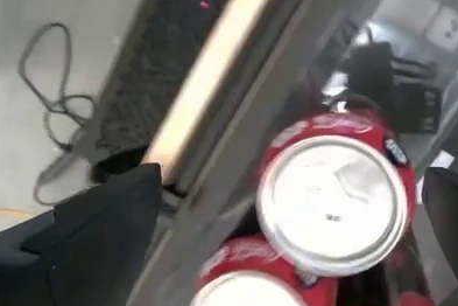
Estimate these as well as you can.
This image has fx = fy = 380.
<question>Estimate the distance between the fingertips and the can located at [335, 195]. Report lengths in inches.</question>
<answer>~1.5 in</answer>
